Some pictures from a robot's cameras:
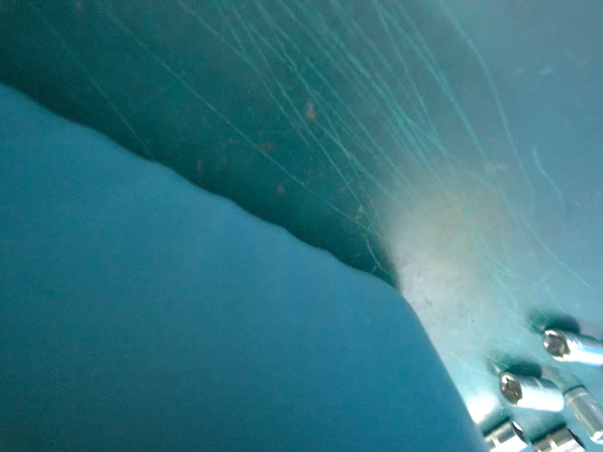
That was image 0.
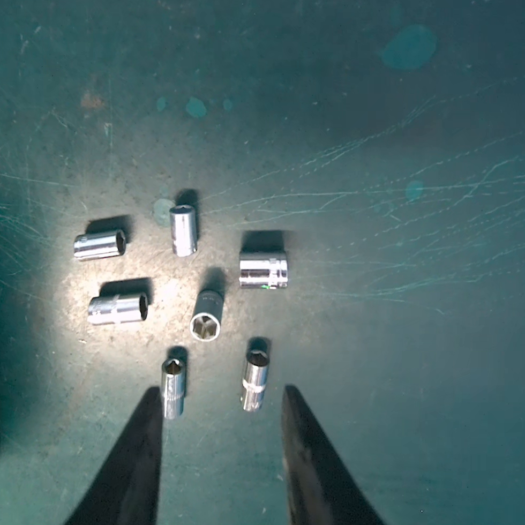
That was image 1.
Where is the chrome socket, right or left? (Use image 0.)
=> right
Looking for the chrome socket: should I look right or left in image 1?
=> left
